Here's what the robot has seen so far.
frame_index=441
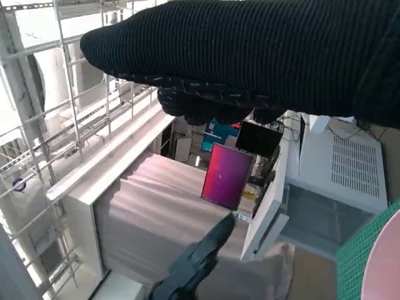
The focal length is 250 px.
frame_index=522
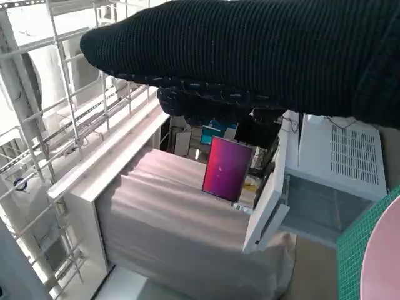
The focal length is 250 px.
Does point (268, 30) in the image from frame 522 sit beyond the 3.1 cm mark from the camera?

Yes.

